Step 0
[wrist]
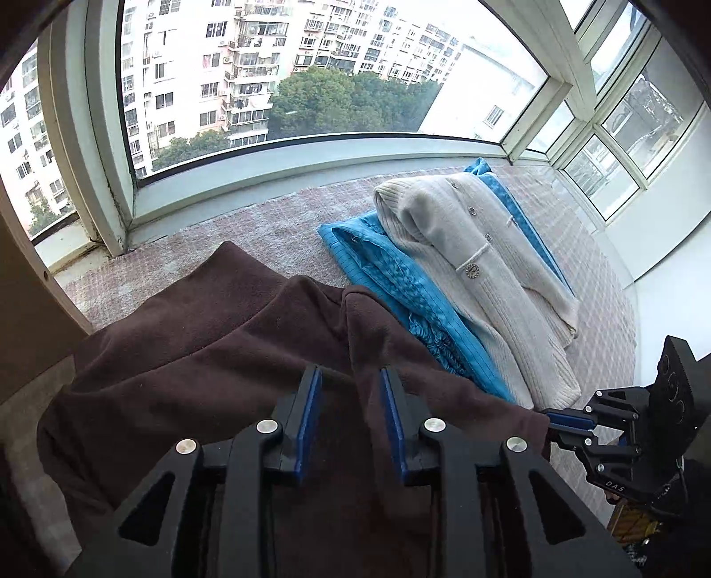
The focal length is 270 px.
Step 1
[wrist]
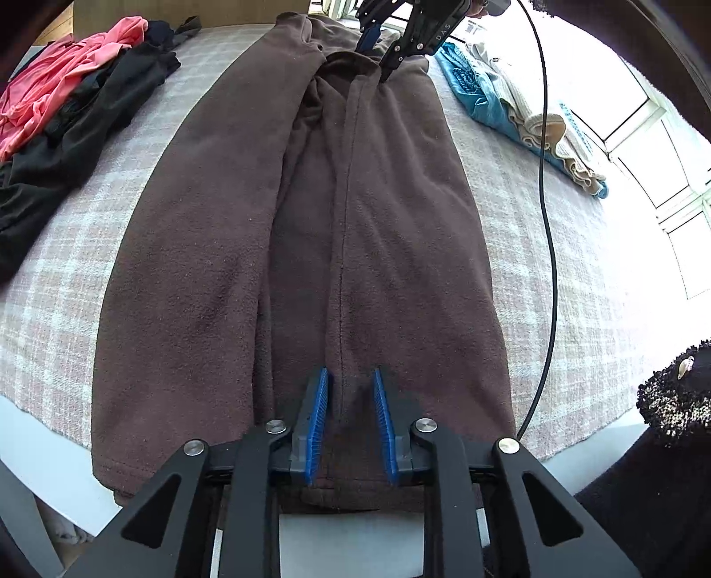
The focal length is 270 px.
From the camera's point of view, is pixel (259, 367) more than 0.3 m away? no
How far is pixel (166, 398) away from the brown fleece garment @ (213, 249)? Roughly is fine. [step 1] 0.07 m
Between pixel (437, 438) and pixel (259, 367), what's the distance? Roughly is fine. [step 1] 0.08 m
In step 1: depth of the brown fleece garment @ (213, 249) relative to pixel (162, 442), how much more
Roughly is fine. 0.03 m
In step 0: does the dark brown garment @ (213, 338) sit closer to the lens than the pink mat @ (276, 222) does yes
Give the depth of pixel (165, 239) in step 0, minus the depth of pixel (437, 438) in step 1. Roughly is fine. 0.13 m
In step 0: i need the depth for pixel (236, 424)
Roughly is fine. 0.13 m
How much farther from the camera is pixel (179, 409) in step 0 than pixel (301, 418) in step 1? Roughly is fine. 0.05 m
